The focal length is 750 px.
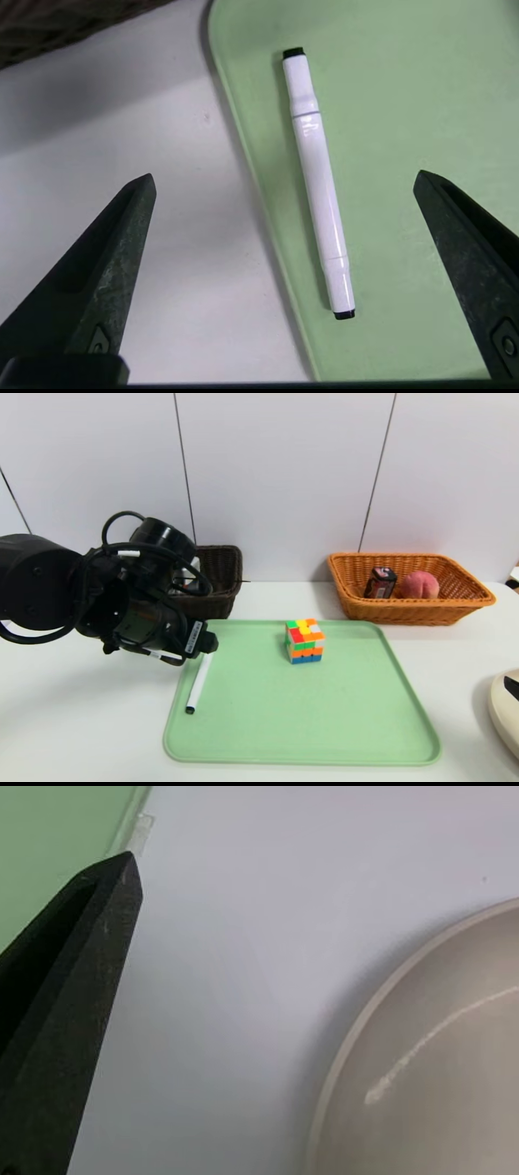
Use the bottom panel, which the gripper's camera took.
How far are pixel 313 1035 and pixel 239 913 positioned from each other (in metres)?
0.053

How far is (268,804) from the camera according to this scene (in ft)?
0.959

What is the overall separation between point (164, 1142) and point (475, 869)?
0.152 meters

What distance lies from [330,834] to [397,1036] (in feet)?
0.308

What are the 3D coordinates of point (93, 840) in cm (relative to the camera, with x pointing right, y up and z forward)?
(-6.0, 5.2, 28.0)

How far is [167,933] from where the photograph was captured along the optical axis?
26.6cm

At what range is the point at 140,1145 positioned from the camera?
23.3 centimetres

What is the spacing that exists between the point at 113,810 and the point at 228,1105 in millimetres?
122

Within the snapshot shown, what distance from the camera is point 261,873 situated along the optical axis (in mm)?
278

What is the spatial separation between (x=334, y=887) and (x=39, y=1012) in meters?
0.194

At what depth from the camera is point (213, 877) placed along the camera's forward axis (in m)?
0.276

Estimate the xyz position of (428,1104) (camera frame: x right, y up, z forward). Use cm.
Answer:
(5.3, -3.8, 23.1)

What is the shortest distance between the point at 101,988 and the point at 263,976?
14.7 cm

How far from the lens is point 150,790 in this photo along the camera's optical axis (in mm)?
293

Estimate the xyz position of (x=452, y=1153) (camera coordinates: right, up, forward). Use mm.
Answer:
(59, -52, 225)

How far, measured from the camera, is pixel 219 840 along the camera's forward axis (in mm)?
284

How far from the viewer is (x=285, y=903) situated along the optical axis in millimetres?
272

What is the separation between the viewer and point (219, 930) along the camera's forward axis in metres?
0.267
